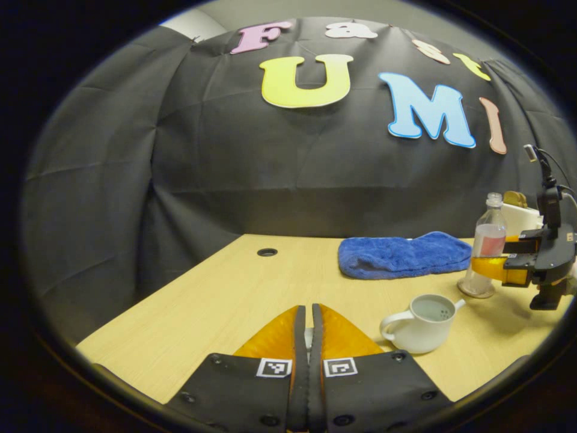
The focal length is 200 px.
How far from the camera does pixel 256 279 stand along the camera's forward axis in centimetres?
37.9

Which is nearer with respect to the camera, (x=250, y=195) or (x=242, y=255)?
(x=242, y=255)

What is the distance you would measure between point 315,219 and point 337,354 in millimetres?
557

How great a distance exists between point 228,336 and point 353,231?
0.512 m

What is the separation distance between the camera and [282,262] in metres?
0.465

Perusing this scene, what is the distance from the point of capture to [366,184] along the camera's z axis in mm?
555

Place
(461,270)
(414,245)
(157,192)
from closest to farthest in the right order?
(461,270) → (414,245) → (157,192)

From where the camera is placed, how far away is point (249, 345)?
8.1cm

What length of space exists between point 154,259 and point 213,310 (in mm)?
615

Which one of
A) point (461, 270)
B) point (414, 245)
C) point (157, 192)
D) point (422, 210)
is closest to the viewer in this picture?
point (461, 270)

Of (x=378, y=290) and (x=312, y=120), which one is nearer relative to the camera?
(x=378, y=290)

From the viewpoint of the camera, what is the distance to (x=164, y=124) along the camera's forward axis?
577 millimetres

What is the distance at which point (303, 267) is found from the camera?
43.5 centimetres

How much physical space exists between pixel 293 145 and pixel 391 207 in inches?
15.31

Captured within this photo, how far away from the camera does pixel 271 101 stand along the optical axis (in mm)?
535

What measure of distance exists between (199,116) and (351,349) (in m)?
0.784

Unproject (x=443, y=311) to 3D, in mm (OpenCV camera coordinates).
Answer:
(186, 132, 150)

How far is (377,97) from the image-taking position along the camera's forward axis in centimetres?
48.8

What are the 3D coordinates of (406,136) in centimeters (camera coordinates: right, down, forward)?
(37.7, -30.1, 49.2)

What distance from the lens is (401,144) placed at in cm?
50.4

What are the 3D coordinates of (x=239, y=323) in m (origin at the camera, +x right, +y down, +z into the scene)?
(-0.077, 0.177, 0.238)

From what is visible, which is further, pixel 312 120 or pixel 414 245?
pixel 312 120

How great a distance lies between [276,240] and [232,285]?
296 millimetres
